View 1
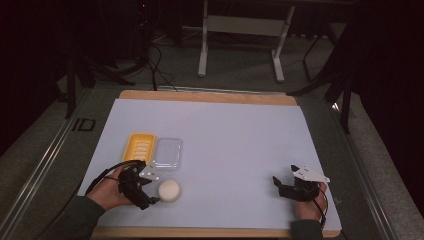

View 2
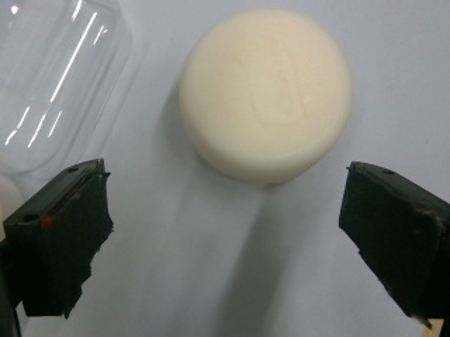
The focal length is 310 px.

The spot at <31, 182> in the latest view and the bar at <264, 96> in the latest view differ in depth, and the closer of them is the bar at <264, 96> in the latest view.
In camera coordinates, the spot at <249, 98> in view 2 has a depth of 107 millimeters.
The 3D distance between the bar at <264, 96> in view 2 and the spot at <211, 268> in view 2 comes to 78 millimeters.
